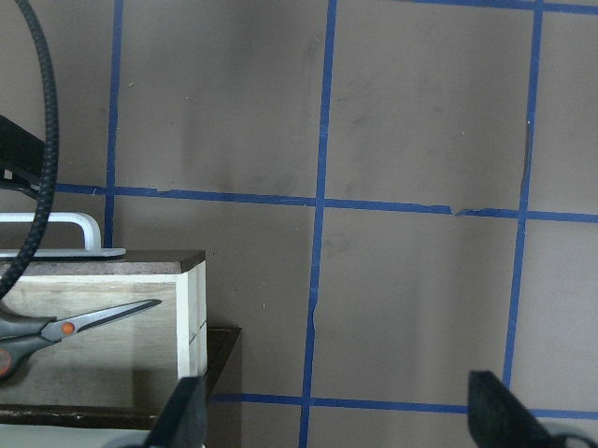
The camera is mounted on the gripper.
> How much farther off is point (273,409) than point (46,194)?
approx. 25 centimeters
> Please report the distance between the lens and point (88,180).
approx. 51 centimeters
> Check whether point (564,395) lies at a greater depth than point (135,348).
yes
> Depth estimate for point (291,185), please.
approx. 51 centimeters
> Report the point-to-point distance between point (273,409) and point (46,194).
approx. 37 centimeters
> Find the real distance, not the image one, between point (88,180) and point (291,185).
approx. 24 centimeters
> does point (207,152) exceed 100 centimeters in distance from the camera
no
